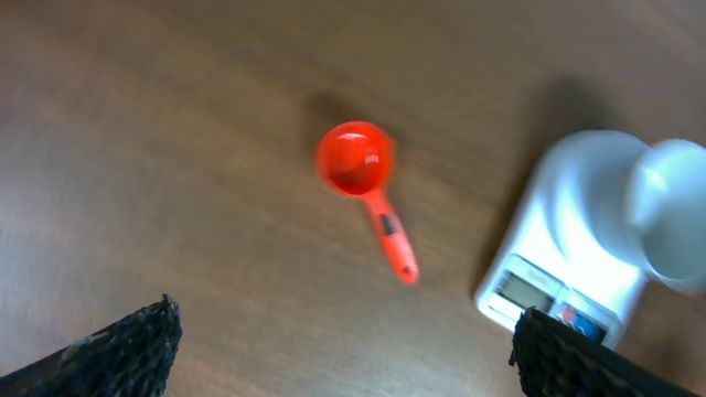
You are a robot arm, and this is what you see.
Prompt: Looking at this photo, what's the depth of the white scale located at (555,274) (centimetres)?
Response: 33.6 cm

Prompt: Euclidean distance, fingertips → the small orange plastic scoop located at (354,152) (centimetres)?
Response: 21.3 cm

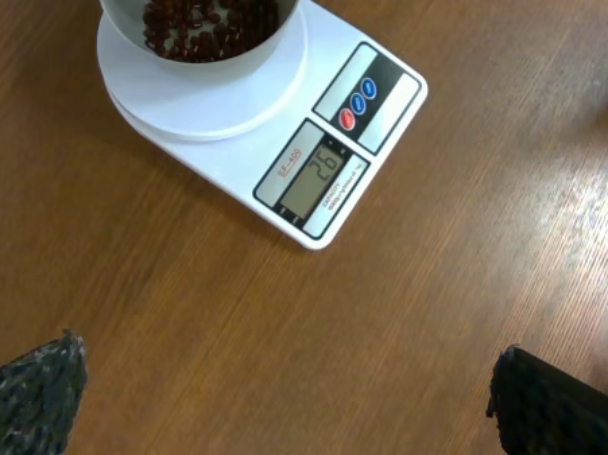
Prompt: Looking at this photo, what's the depth of the scale located at (287,131) (centimetres)?
Response: 30.2 cm

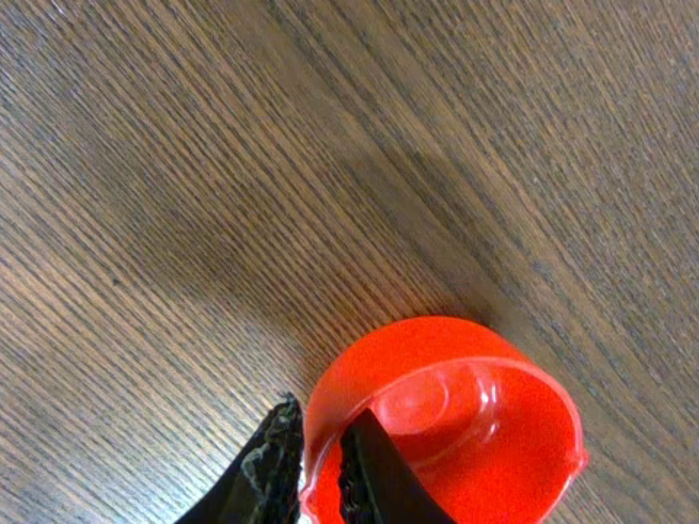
Prompt: Looking at this photo, what's the depth of the red scoop located at (478,415) (centimetres)?
Response: 12.3 cm

